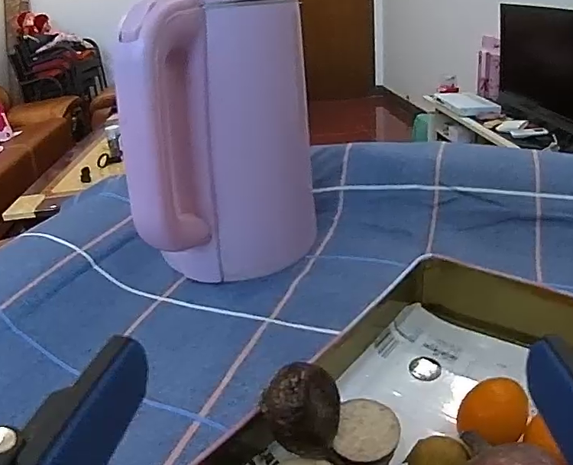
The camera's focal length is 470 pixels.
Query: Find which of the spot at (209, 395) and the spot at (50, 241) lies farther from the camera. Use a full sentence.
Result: Measured from the camera, the farther of the spot at (209, 395) and the spot at (50, 241) is the spot at (50, 241).
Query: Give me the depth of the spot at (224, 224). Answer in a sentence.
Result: The distance between the camera and the spot at (224, 224) comes out to 0.337 m.
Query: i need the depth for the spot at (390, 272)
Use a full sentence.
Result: From the look of it, the spot at (390, 272) is 0.345 m from the camera.
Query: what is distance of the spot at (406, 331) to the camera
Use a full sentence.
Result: From where the picture was taken, the spot at (406, 331) is about 0.275 m away.
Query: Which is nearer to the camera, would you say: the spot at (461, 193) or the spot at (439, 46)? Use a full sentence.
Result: Depth-wise, of the spot at (461, 193) and the spot at (439, 46), the nearer is the spot at (461, 193).
